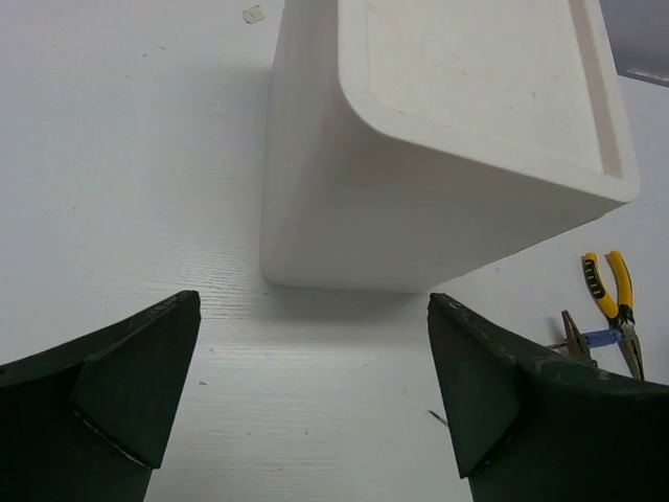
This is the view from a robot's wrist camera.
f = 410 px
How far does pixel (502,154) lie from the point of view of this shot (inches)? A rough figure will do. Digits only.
8
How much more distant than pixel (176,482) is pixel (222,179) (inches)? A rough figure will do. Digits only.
4
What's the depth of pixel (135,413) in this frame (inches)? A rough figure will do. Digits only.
4
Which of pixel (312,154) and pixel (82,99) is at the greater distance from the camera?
pixel (82,99)
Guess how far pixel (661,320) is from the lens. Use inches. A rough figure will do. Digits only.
21
